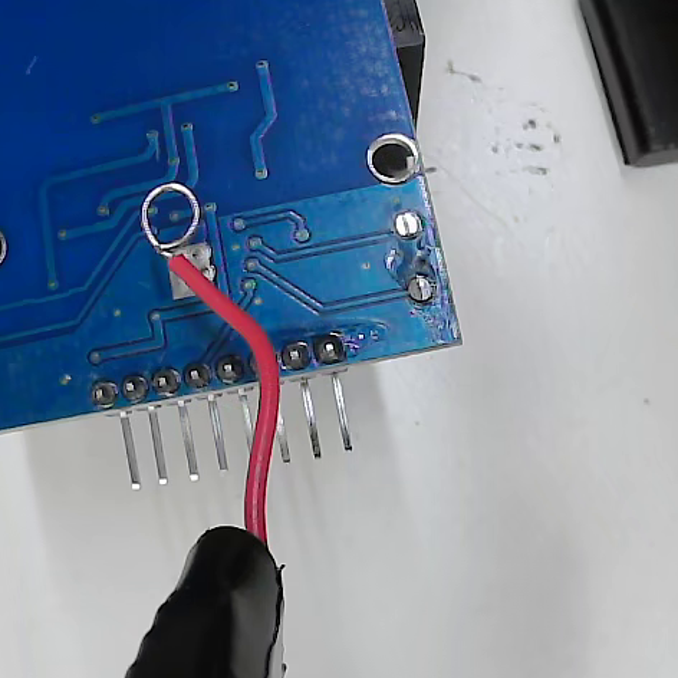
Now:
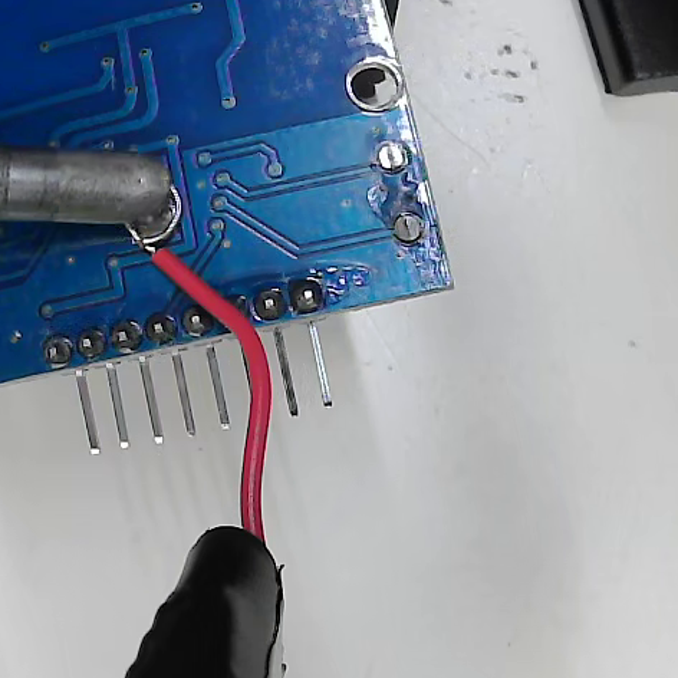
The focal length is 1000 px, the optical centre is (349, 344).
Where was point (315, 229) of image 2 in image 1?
[337, 289]
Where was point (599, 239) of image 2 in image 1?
[617, 303]
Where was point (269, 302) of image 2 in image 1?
[294, 353]
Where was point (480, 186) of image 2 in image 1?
[505, 254]
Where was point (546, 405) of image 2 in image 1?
[564, 460]
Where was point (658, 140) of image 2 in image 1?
[674, 208]
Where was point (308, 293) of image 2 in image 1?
[329, 346]
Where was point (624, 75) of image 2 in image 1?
[640, 147]
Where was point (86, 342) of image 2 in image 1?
[130, 386]
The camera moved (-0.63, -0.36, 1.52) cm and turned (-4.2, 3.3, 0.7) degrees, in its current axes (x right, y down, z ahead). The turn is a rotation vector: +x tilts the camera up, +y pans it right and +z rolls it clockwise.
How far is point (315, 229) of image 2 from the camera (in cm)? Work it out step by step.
Same point in image 1: (337, 289)
Lens distortion: small
With the camera's turn undone = (337, 289) rotated by (4.2, -3.3, -0.7) degrees = (278, 215)
Parallax in x = 278 - 315 = -37 px
Pixels from centre = 278 - 349 = -71 px
Depth = (focal length * move right - pixels from centre * move ahead) / parallax = (1000 * (-0.63) - (-71) * 1.52) / (-37) = (-630 - (-107.92)) / (-37) = -522.08 / (-37) = 14.1 cm
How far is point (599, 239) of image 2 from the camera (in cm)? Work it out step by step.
Same point in image 1: (617, 303)
Lens distortion: too large to triangulate
Estimated depth: about 22.1 cm
